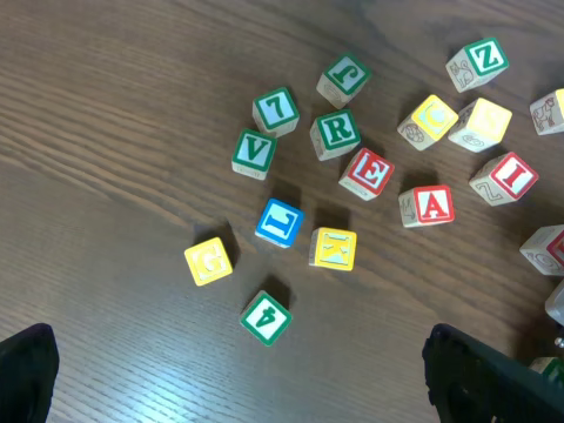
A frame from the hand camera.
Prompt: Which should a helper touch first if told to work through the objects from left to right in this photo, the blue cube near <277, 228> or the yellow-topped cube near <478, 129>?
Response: the blue cube

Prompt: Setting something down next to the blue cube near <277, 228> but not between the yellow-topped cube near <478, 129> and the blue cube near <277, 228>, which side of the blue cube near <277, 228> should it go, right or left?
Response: left

